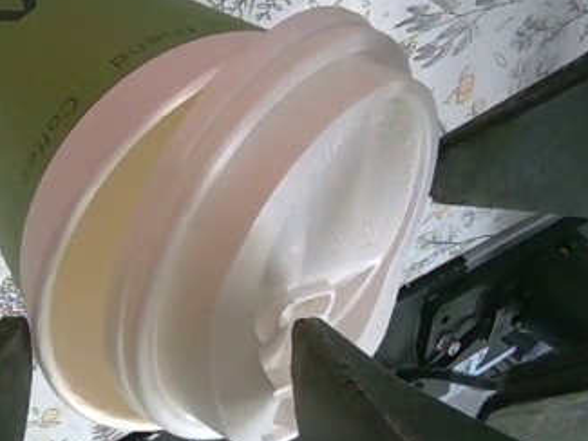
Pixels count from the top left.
Give me the range from the camera to point (13, 60). Roughly is fine. Answer: 155 mm
i need the depth for point (503, 351)
Roughly is fine. Answer: 532 mm
Say how far point (540, 40) is from point (576, 89). Roughly is fine. Answer: 232 mm
Of point (540, 40) and point (301, 161), which has the smaller depth? Answer: Point (301, 161)
From where this photo was taken, how far away is point (122, 127)? Roughly is fine. Answer: 124 mm
What's the distance from my viewpoint to point (576, 89)? Roughly is fine. Answer: 169 mm
